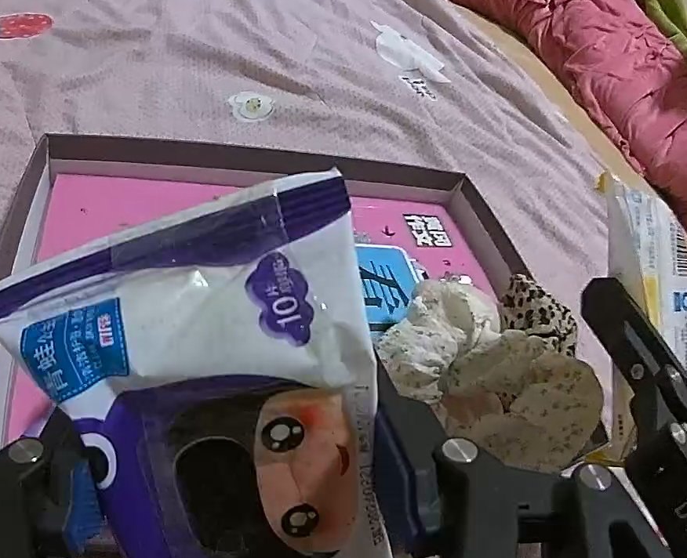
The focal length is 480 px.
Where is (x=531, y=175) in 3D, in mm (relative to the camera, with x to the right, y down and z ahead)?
(194, -99, 455)

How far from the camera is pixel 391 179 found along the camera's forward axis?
0.347 meters

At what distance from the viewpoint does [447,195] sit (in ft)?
1.220

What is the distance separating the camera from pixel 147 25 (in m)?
0.378

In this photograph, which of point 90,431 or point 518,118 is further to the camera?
point 518,118

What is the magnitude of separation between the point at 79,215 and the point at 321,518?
22.6 centimetres

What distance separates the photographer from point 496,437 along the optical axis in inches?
7.32

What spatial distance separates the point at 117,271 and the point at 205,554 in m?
0.064

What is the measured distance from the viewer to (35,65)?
299 millimetres

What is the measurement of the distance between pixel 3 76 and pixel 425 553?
0.397 m

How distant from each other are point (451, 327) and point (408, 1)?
65.3cm

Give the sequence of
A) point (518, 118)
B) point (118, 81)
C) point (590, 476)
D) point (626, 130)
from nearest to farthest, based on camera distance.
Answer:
point (590, 476)
point (118, 81)
point (518, 118)
point (626, 130)

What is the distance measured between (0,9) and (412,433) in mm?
504

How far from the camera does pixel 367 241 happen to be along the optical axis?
318mm

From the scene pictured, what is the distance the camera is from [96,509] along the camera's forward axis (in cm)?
7.9

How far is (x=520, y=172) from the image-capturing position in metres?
0.450

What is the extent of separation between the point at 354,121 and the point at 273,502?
13.65 inches

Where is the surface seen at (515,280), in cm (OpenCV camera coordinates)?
(9.7, 0.3, 25.8)

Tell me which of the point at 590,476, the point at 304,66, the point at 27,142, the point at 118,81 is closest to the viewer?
the point at 590,476

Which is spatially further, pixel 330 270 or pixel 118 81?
pixel 118 81

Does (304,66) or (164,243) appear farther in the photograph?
(304,66)

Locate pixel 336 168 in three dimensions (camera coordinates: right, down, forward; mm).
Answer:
(-4, -75, 324)

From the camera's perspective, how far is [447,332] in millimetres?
203
